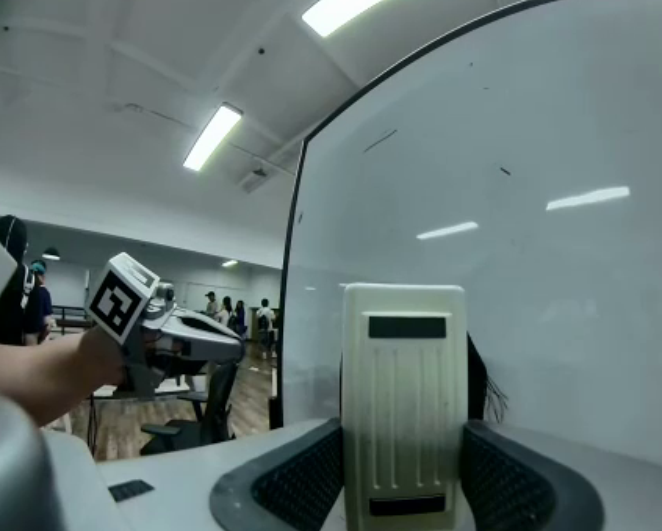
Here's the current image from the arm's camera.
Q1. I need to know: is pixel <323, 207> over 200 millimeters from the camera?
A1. yes

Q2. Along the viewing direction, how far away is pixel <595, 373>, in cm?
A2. approximately 8.2 centimeters

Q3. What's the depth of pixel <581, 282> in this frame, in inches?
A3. approximately 4.1 inches

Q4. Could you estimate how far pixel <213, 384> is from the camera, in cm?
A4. approximately 137.3 centimeters

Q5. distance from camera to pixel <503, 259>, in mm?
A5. approximately 158 millimeters

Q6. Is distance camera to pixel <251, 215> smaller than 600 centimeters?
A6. yes

